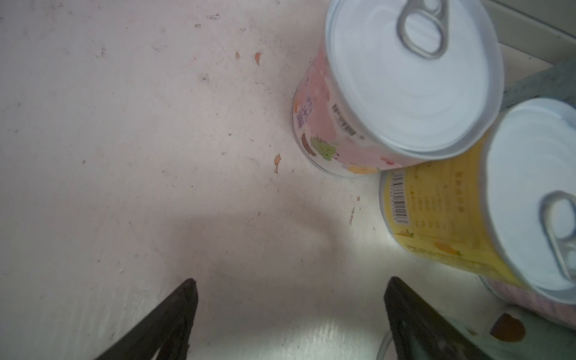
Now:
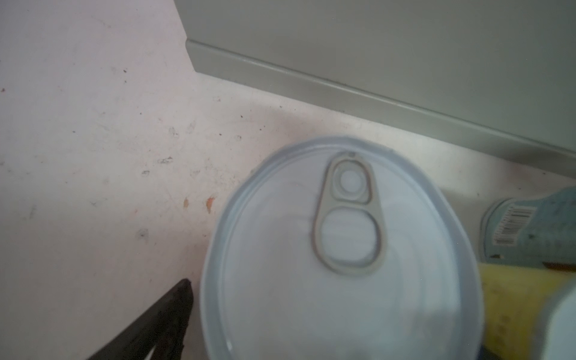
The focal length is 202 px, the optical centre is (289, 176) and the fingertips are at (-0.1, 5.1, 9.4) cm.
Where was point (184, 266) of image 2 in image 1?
[242, 105]
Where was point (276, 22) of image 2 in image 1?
out of view
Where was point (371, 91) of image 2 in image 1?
out of view
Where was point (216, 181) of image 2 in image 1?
[261, 39]
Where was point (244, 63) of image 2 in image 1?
out of view
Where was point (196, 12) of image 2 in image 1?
out of view
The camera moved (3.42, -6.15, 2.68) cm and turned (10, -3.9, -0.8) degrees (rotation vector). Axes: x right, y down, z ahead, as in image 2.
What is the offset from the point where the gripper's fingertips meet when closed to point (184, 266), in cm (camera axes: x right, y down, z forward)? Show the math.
Match in image 1: (242, 105)
Lens distortion: small, but non-square pixels can throw off triangulation
Estimated depth ≈ 10.3 cm
Right of the camera ≈ -5.4 cm
Down from the camera ≈ 4.3 cm
From the fingertips = (right, down, depth) − fingertips = (-5.4, 4.3, 10.3) − (-0.1, 5.1, 9.4) = (-5.3, -0.8, 0.9) cm
Between the fingers? no
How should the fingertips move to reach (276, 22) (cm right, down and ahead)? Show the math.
Match in image 1: out of view, so can't triangulate
Estimated depth ≈ 9.6 cm
Right of the camera ≈ -0.7 cm
Down from the camera ≈ -6.8 cm
From the fingertips = (right, down, depth) − fingertips = (-0.7, -6.8, 9.6) − (-0.1, 5.1, 9.4) = (-0.6, -11.9, 0.2) cm
Between the fingers? no
